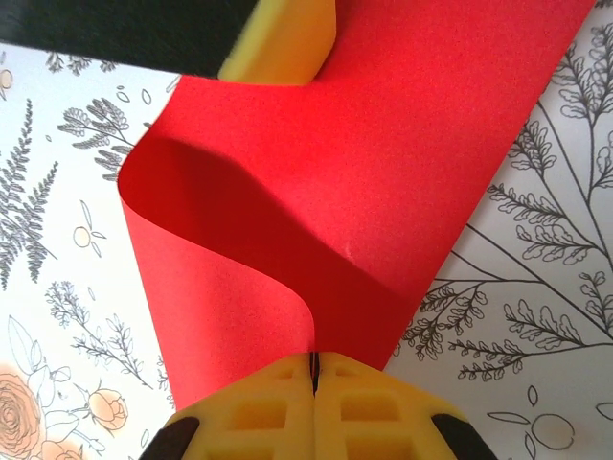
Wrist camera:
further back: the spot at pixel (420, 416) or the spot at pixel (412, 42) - The spot at pixel (412, 42).
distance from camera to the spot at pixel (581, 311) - 3.4 inches.
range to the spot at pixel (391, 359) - 4.1 inches.
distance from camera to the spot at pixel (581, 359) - 3.5 inches.
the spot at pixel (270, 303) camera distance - 4.1 inches.
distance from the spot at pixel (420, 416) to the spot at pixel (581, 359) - 2.1 inches.
